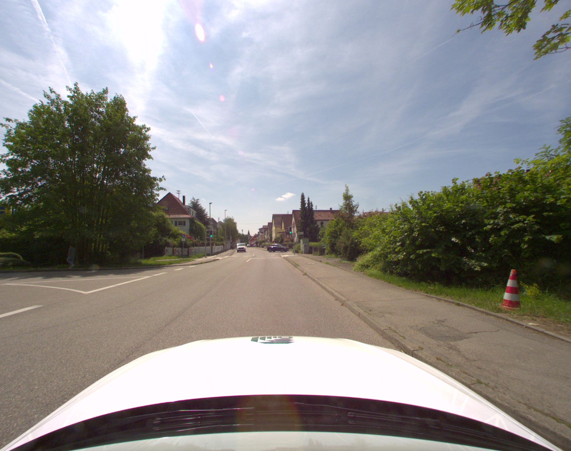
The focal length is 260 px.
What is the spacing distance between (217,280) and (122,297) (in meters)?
3.92

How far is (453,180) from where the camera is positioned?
885cm

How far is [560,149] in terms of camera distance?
1082 cm

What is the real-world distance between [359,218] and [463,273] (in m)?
14.9

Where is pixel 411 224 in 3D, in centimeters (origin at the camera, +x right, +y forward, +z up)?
(396, 846, 1)

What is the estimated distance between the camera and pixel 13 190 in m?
17.7

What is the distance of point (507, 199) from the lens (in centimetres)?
739

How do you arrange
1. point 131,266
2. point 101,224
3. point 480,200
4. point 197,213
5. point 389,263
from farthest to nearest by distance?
point 197,213 → point 101,224 → point 131,266 → point 389,263 → point 480,200

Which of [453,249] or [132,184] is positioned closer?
[453,249]

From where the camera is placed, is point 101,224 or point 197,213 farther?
point 197,213

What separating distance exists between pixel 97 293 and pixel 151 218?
584 inches

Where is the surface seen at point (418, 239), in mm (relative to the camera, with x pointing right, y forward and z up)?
(3924, 7951, -427)

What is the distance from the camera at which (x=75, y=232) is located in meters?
16.9

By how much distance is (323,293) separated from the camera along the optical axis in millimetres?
7321

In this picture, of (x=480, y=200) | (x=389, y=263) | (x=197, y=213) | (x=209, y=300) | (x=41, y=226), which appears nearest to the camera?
(x=209, y=300)

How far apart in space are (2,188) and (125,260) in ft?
30.4

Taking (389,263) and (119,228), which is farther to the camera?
(119,228)

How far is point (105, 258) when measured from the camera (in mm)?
20636

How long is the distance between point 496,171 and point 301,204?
52166 millimetres

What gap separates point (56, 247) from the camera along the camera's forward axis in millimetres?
23196

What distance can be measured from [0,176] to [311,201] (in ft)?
165

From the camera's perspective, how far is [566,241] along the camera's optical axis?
6.90 meters

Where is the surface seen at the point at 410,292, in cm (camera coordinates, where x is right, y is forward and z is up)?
(322, 682, -173)
